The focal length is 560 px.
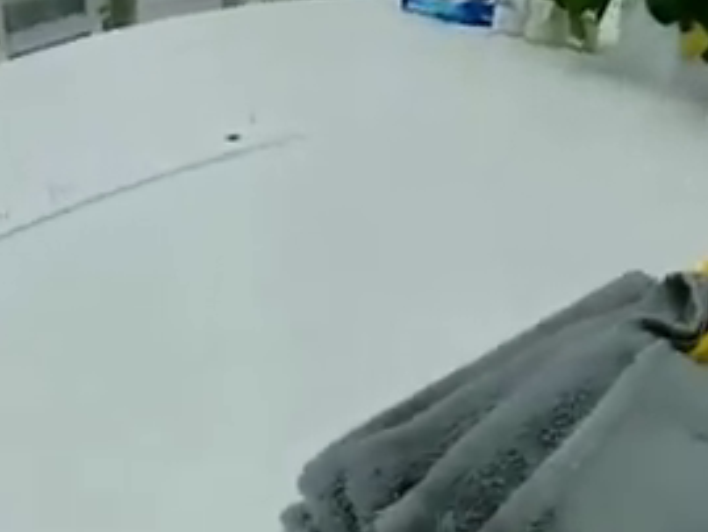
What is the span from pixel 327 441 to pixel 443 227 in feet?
0.445

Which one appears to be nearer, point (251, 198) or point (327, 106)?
point (251, 198)

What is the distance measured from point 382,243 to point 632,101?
1.281 feet

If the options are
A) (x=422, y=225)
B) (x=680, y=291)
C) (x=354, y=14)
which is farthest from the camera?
(x=354, y=14)

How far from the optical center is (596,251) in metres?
0.253

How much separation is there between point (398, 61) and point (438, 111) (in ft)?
0.509

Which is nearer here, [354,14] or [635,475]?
[635,475]

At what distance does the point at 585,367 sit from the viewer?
0.507ft

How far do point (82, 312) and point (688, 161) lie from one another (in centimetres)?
41.0

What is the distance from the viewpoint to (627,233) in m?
0.271

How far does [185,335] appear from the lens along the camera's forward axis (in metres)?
0.203

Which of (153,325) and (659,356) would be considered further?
(153,325)

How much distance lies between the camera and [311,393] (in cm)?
18.0

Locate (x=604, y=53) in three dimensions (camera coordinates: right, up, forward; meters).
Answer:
(0.331, 0.308, 0.686)

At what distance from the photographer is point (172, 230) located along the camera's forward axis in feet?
0.873

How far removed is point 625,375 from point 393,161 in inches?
8.25

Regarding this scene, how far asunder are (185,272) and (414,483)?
0.149 metres

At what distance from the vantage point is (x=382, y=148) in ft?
1.134

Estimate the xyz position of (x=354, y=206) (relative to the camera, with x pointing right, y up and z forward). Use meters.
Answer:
(-0.001, 0.030, 0.283)

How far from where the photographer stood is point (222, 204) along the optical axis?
287 millimetres

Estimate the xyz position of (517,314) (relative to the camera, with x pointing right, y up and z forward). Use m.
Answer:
(0.064, -0.019, 0.212)

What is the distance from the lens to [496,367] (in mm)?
160

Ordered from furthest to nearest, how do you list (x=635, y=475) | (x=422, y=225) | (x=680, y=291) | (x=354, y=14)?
(x=354, y=14), (x=422, y=225), (x=680, y=291), (x=635, y=475)
